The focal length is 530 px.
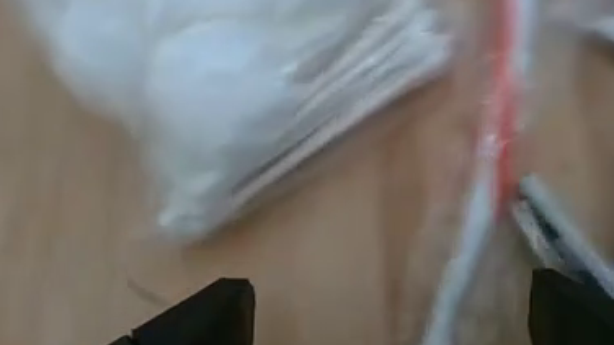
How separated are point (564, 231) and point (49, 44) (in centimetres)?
14.5

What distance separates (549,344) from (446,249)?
0.094 ft

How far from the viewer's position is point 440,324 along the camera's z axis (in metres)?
0.10

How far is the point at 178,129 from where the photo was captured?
12.5cm

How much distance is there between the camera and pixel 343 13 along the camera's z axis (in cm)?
13.0

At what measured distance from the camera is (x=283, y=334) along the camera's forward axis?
0.384 ft

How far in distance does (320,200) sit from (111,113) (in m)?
0.06

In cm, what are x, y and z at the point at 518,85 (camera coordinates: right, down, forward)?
(5.0, -2.1, 12.3)

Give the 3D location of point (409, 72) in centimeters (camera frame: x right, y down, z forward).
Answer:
(2.5, -2.4, 12.8)

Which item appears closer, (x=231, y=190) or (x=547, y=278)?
(x=547, y=278)

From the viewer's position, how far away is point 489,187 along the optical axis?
0.368 ft

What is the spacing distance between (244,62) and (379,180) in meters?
0.04

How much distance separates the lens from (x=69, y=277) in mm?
131

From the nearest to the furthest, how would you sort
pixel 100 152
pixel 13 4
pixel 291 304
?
pixel 291 304 → pixel 100 152 → pixel 13 4

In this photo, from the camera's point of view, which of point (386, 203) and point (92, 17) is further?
point (92, 17)

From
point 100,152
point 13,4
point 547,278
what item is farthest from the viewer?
point 13,4

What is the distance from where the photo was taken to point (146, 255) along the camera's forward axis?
0.425ft

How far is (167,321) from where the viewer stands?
0.08 meters

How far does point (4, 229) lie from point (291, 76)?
0.274ft

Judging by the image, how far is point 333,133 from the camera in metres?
0.13

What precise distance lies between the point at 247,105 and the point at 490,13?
0.221 feet

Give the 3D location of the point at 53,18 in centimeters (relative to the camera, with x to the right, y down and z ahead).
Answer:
(-7.0, -4.2, 15.3)

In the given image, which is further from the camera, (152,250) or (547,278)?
(152,250)
